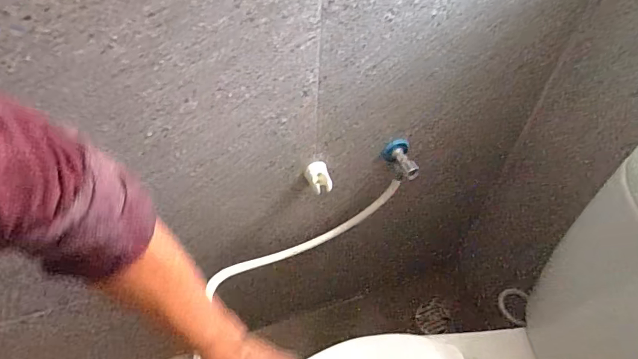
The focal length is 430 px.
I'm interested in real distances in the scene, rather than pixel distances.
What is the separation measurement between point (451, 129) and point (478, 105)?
2.15 inches

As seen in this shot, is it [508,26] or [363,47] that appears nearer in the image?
[363,47]

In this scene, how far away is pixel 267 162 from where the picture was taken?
61.8 centimetres

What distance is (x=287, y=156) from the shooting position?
623mm

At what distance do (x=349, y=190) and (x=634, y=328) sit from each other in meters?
0.443

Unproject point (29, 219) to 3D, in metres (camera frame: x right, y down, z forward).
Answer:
(-0.169, 0.023, 0.253)

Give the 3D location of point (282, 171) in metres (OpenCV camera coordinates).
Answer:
(-0.054, -0.011, 0.643)

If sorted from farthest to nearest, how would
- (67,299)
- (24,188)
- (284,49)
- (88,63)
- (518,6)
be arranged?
(67,299), (518,6), (284,49), (88,63), (24,188)

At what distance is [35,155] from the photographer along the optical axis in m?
0.254

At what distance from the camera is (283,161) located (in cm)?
62.6

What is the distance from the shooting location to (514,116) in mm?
697

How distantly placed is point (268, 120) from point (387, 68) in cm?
16.7

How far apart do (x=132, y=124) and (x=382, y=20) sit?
12.22 inches

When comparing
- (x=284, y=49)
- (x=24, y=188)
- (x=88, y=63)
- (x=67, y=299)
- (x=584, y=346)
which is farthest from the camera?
(x=67, y=299)

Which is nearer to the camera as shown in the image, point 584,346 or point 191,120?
point 191,120

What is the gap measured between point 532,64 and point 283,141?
1.265 feet

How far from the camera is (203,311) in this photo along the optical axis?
1.276ft

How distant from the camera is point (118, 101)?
469 mm

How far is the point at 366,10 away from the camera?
0.484 metres

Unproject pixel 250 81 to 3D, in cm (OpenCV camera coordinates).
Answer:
(-8.0, -11.4, 50.4)

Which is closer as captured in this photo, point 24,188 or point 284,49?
point 24,188

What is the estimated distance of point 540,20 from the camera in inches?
23.17

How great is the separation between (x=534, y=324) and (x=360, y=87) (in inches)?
17.83
